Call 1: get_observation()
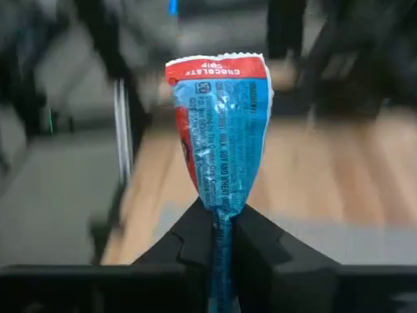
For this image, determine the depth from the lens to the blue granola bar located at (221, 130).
Roughly 3.2 in.
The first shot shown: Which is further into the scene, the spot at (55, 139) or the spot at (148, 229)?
The spot at (55, 139).
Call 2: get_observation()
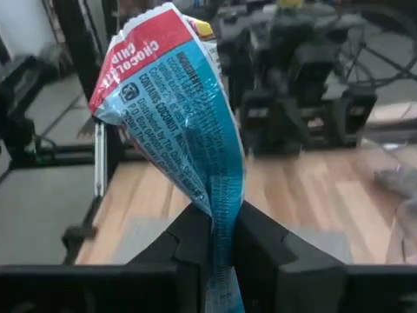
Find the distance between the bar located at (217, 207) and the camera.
Roughly 3.4 in.
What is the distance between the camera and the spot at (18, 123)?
Roughly 23.4 in.
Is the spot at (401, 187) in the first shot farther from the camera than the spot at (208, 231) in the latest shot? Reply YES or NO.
YES.
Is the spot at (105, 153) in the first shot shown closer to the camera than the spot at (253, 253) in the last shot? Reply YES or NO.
NO.
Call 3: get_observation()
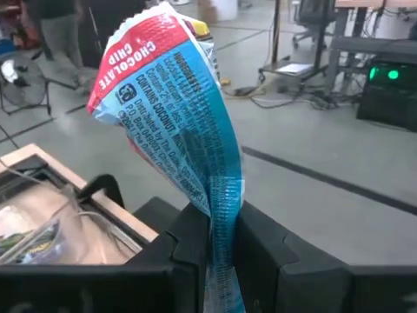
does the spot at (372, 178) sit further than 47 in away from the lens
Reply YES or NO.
YES.
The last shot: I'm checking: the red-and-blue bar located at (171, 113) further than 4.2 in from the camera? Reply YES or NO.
NO.
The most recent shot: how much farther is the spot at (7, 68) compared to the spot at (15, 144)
Roughly 15.6 in.
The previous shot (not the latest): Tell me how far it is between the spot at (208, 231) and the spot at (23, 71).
Roughly 29.7 in.
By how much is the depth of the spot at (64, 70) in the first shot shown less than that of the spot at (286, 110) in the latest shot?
75.7 in.
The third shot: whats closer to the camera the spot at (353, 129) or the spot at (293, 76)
The spot at (353, 129).
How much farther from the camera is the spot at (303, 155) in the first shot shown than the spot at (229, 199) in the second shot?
14.4 in.
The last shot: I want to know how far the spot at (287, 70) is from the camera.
Roughly 115.7 in.
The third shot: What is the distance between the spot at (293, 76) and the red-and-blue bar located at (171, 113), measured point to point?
Roughly 119.7 in.
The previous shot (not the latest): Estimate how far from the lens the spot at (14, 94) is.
Roughly 23.1 in.
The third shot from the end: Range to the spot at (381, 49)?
Roughly 10.6 in.
